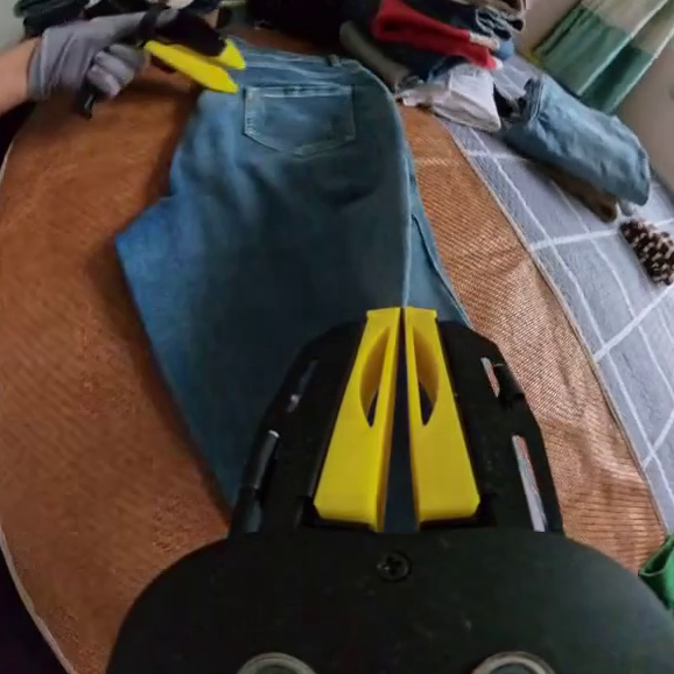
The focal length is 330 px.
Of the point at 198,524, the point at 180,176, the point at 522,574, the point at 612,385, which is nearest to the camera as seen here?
the point at 522,574

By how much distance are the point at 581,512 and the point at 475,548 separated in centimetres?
50.4

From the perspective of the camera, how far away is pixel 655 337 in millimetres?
586

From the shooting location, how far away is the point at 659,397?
50.0 cm

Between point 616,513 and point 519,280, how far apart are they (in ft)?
1.46

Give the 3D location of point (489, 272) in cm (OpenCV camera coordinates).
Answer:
(23.7, -10.2, 46.8)

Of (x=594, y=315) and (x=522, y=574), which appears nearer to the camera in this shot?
(x=522, y=574)

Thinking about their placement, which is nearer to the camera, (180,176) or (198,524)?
(198,524)

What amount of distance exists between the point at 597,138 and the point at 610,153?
6.6cm

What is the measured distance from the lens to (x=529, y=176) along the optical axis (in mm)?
633

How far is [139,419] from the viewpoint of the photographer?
277 millimetres

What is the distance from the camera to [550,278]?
1.684 feet

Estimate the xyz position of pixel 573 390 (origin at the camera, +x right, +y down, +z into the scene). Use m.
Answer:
(0.376, 0.093, 0.432)

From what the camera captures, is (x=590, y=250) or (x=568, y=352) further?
(x=590, y=250)

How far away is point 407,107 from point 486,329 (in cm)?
51.2

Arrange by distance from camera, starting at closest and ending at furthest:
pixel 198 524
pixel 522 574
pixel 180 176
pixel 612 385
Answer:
pixel 522 574 → pixel 198 524 → pixel 180 176 → pixel 612 385

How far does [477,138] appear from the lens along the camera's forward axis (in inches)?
24.36

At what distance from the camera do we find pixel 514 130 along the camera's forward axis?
583 mm

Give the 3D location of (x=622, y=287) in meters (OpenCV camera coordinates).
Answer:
(0.710, -0.120, 0.604)

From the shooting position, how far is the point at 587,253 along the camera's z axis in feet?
1.96

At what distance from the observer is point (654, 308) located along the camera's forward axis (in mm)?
637

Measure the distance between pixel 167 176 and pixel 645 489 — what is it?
93.4 cm

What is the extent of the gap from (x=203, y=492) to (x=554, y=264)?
66.8 centimetres
